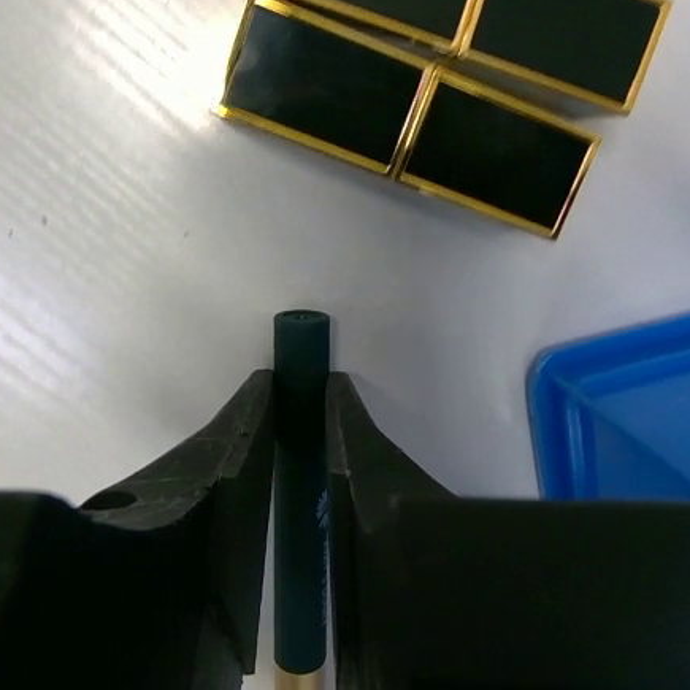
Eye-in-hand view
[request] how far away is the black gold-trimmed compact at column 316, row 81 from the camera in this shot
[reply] 0.115 m
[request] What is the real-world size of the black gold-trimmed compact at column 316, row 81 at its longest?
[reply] 0.071 m
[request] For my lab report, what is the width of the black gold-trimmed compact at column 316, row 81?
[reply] 0.022 m
